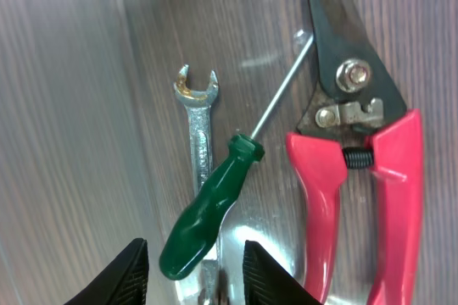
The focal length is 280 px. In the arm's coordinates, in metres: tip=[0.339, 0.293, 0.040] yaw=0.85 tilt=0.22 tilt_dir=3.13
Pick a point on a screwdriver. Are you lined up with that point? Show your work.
Screwdriver: at (196, 228)
Going straight down, the gripper lands at: (202, 221)
Offset right in the picture ≈ -0.003 m
Offset up in the picture ≈ -0.003 m
Picture right, in the arm's axes = (cos(yaw), sin(yaw)) = (cos(0.85), sin(0.85)) = (0.660, 0.751)
Picture up, in the arm's axes = (-sin(yaw), cos(yaw)) = (-0.751, 0.660)
Move = offset right × picture right + offset up × picture up = -0.003 × (0.660, 0.751) + (-0.003) × (-0.751, 0.660) = (0.000, -0.004) m
New position = tip + move = (0.339, 0.293) + (0.000, -0.004) = (0.339, 0.289) m
Length of the move = √(0.000² + (-0.004)²) = 0.004 m
Lined up (within 0.02 m)? 0.004 < 0.02, so yes
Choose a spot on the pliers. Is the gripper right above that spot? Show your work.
Pliers: at (356, 113)
Going straight down, the gripper lands at: (202, 221)
Offset right in the picture ≈ 0.059 m
Offset up in the picture ≈ 0.045 m
Picture right, in the arm's axes = (cos(yaw), sin(yaw)) = (cos(0.85), sin(0.85)) = (0.660, 0.751)
Picture up, in the arm's axes = (-sin(yaw), cos(yaw)) = (-0.751, 0.660)
Move = offset right × picture right + offset up × picture up = 0.059 × (0.660, 0.751) + 0.045 × (-0.751, 0.660) = (0.005, 0.074) m
New position = tip + move = (0.339, 0.293) + (0.005, 0.074) = (0.344, 0.367) m
Length of the move = √(0.005² + 0.074²) = 0.074 m
Lined up (within 0.02 m)? 0.074 ≥ 0.02, so no
